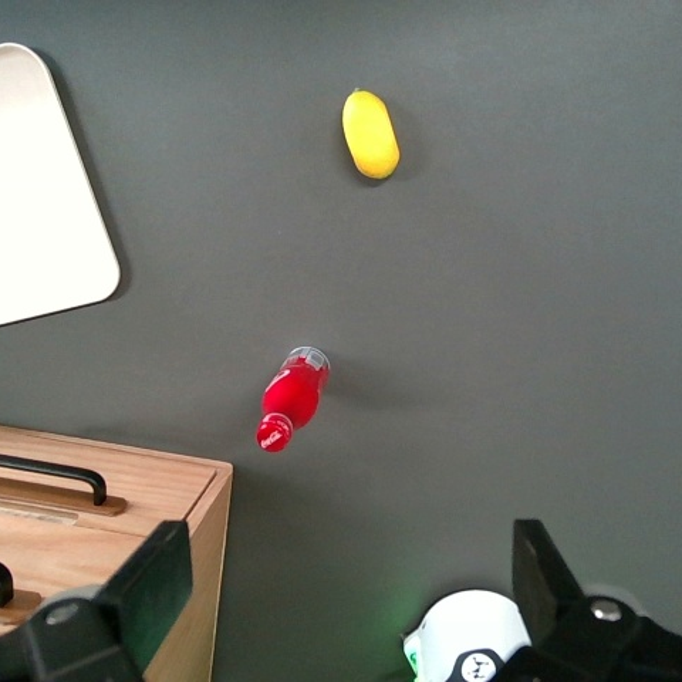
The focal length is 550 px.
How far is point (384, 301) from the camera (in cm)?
61.2
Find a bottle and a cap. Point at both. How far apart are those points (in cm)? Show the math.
Bottle: at (290, 401), depth ~ 48.4 cm
Cap: at (274, 432), depth ~ 44.6 cm
Gap across the image ~ 2.2 cm
Depth gap = 48.4 - 44.6 = 3.8 cm
Distance = sqrt(gap across the image**2 + depth gap**2) = sqrt(2.2**2 + 3.8**2) = 4.4 cm
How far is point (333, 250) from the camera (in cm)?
59.9
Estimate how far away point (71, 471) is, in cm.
51.4
